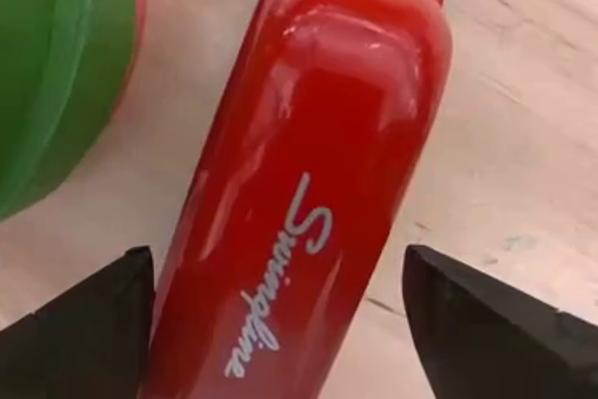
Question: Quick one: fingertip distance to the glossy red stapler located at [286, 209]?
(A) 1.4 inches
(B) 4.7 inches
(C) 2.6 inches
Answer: (A) 1.4 inches

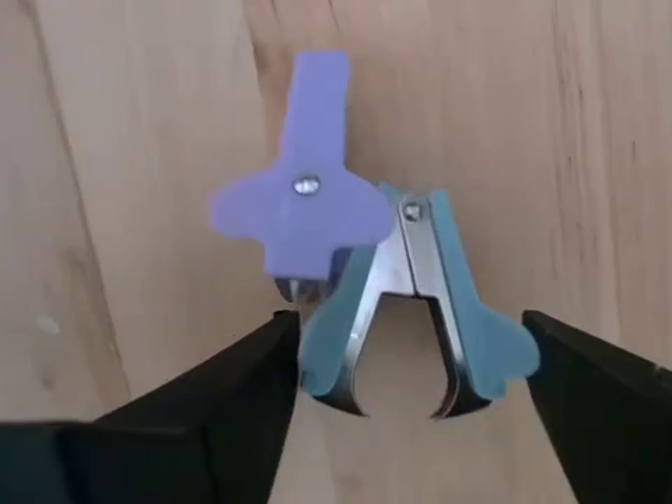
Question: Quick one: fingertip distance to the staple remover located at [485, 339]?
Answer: 0.7 inches

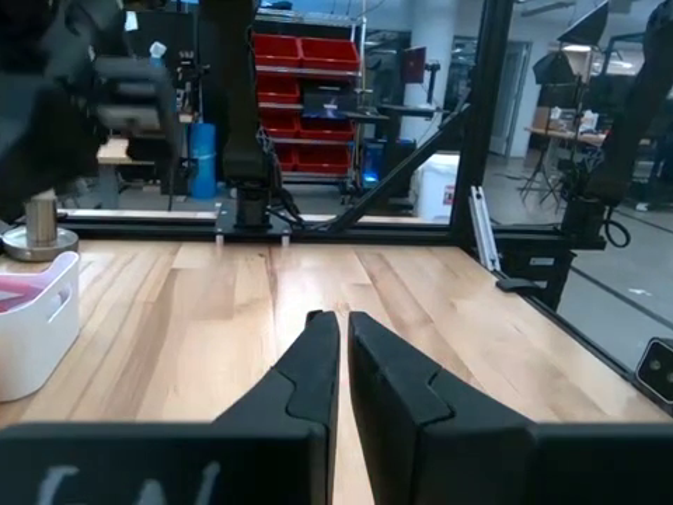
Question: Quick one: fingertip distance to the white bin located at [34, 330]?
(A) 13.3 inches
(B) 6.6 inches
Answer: (A) 13.3 inches

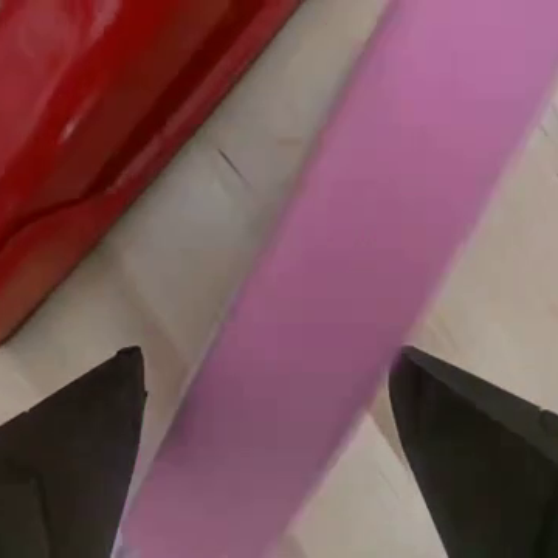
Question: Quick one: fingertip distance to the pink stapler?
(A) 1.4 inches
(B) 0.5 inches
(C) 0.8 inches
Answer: (A) 1.4 inches

